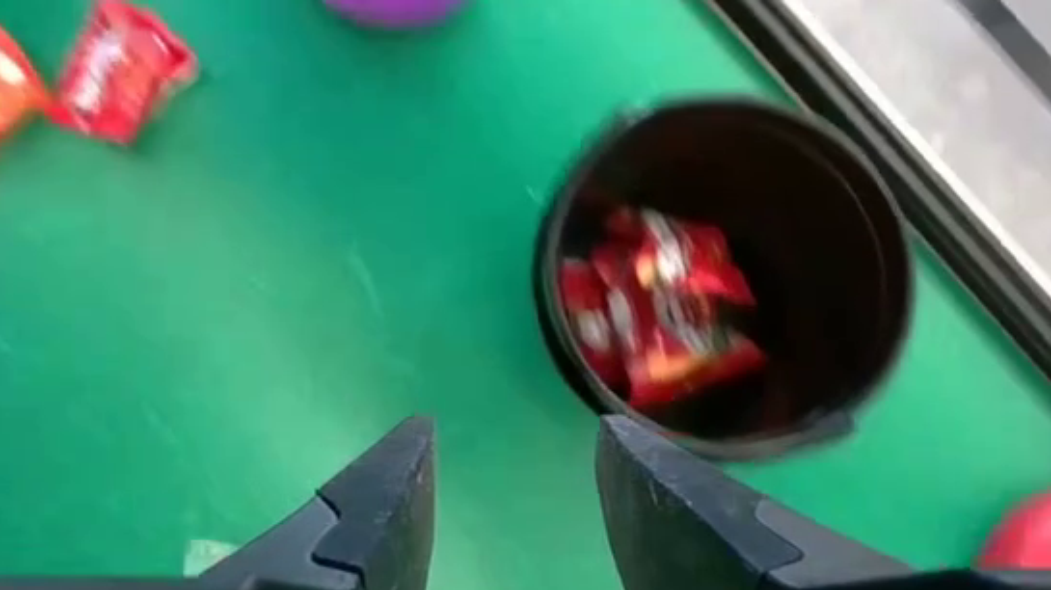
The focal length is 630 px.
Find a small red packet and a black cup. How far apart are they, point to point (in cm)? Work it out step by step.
Small red packet: pixel (132, 64), depth ≈ 35.3 cm
Black cup: pixel (739, 164), depth ≈ 29.0 cm
Offset across the image ≈ 32.6 cm
Depth offset = 35.3 - 29.0 = 6.3 cm
Distance = √(offset across the image² + depth offset²) = √(32.6² + 6.3²) = 33.2 cm
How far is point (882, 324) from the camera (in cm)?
25.4
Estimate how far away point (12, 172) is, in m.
0.357
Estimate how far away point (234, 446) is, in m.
0.343
